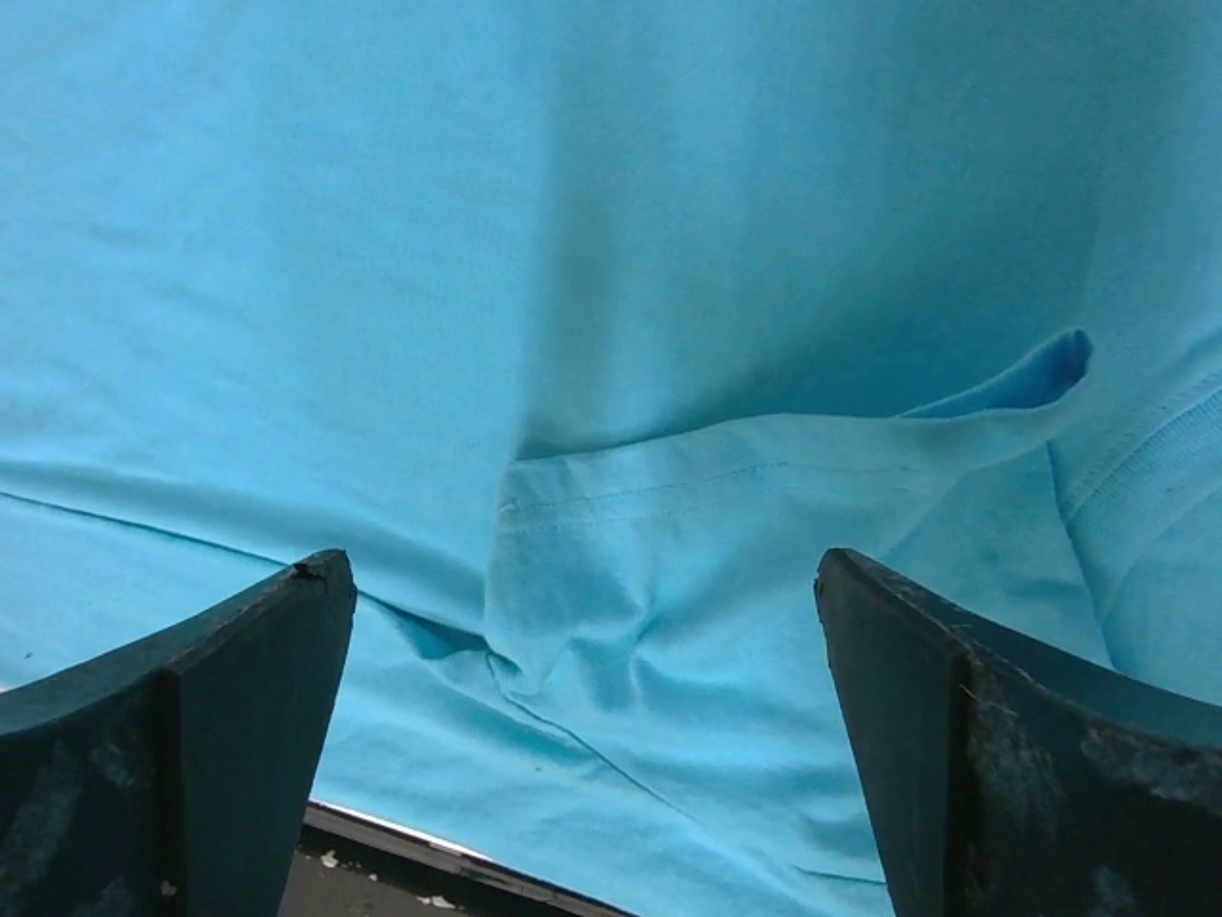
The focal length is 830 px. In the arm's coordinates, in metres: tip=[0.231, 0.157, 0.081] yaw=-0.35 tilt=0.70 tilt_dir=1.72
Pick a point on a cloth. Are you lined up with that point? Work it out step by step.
Cloth: at (589, 304)
Going straight down, the gripper lands at: (697, 464)
Error right in the picture ≈ -0.030 m
Error up in the picture ≈ 0.041 m
Picture right, in the arm's axes = (cos(yaw), sin(yaw)) = (cos(-0.35), sin(-0.35)) = (0.939, -0.343)
Picture up, in the arm's axes = (-sin(yaw), cos(yaw)) = (0.343, 0.939)
Move = error right · picture right + error up · picture up = -0.030 · (0.939, -0.343) + 0.041 · (0.343, 0.939) = (-0.014, 0.049) m
Target = tip + move = (0.231, 0.157) + (-0.014, 0.049) = (0.217, 0.206) m
Distance to move = √((-0.014)² + 0.049²) = 0.051 m
Lined up (within 0.02 m)? 0.051 ≥ 0.02, so no
